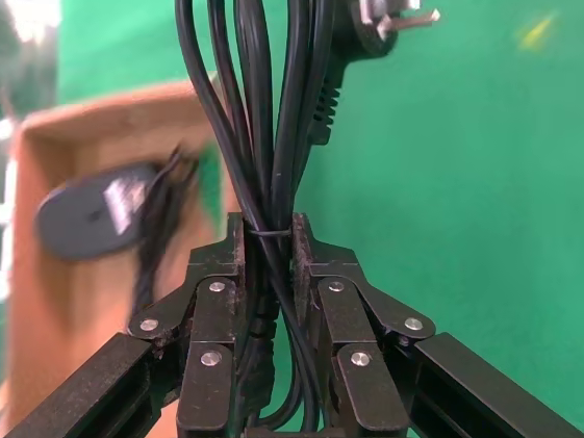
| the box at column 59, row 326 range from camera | 321 millimetres |
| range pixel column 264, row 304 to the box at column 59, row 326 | 237 millimetres |
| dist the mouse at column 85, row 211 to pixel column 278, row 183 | 176 millimetres |
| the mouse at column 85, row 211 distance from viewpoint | 272 millimetres |
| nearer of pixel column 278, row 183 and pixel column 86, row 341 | pixel column 278, row 183 |
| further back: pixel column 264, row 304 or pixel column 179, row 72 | pixel column 179, row 72 |
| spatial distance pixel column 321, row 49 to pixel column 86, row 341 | 285 millimetres |
